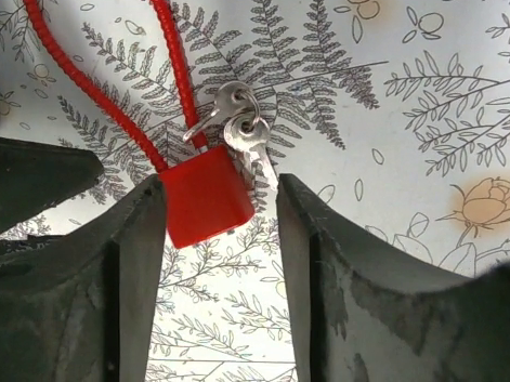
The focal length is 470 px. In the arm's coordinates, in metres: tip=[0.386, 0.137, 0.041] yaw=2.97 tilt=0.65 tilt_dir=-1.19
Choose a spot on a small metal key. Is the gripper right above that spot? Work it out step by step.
Small metal key: at (246, 128)
Where the gripper would land: (255, 147)
Gap right in the image ≈ -0.004 m
Gap up in the image ≈ 0.007 m
Image right, in the arm's axes = (cos(yaw), sin(yaw)) = (cos(2.97), sin(2.97)) = (-0.985, 0.171)
Image up, in the arm's axes = (-sin(yaw), cos(yaw)) = (-0.171, -0.985)
Move = gap right × image right + gap up × image up = -0.004 × (-0.985, 0.171) + 0.007 × (-0.171, -0.985) = (0.003, -0.008) m
Goal = tip + move = (0.386, 0.137) + (0.003, -0.008) = (0.389, 0.129) m
Length of the move = √(0.003² + (-0.008)²) = 0.009 m
Lined up (within 0.02 m)? 0.009 < 0.02, so yes
